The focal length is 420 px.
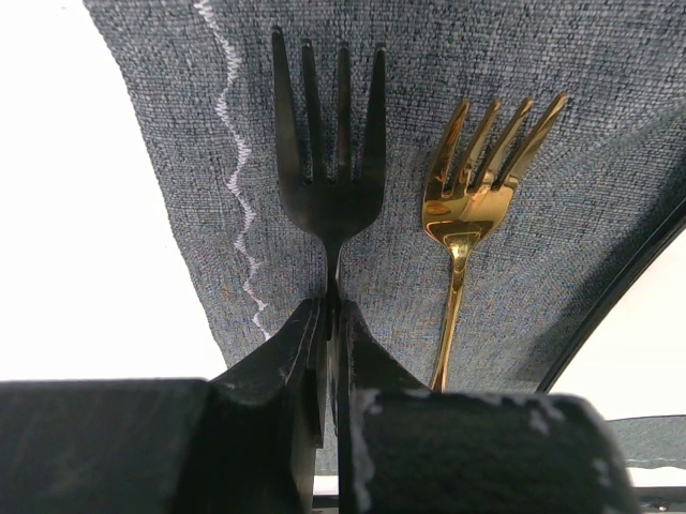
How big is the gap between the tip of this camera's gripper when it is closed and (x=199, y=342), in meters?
0.062

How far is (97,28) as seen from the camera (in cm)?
7.9

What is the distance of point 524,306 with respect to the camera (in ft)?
0.497

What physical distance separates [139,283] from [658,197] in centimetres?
15.7

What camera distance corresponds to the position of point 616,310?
0.451 feet

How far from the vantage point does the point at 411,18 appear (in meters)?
0.078

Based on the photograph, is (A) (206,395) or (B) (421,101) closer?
(A) (206,395)

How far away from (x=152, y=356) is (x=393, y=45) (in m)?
0.160

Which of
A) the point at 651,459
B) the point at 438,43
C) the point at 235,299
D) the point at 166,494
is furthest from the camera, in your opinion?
the point at 651,459

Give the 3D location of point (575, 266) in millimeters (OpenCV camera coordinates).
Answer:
(72, 2, 132)

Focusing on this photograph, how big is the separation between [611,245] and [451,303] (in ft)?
0.172

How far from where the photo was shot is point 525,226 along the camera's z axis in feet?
0.397

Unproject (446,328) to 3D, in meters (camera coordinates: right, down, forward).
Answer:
(0.038, 0.026, 0.161)

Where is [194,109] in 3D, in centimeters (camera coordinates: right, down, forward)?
(-3.4, -3.3, 9.2)

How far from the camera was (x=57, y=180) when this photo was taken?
10.7 centimetres

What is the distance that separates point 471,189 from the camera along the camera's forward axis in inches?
4.18

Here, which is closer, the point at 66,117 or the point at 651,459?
the point at 66,117

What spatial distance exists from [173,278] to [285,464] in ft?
0.314

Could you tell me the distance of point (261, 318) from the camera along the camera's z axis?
156mm

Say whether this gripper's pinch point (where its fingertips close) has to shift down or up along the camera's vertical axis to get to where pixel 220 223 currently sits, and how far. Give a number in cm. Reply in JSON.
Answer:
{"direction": "up", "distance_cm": 2.7}

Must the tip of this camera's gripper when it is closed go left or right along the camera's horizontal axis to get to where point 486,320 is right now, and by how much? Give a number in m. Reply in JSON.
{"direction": "right", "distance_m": 0.057}

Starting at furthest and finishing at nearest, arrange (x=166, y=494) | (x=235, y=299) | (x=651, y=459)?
(x=651, y=459)
(x=235, y=299)
(x=166, y=494)

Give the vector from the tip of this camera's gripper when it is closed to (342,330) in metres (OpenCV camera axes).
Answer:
(0.003, 0.002, -0.038)

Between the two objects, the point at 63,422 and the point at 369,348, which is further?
the point at 369,348

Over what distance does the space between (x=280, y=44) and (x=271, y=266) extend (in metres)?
0.070

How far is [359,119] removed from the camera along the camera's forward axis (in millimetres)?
93

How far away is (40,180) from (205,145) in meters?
0.047
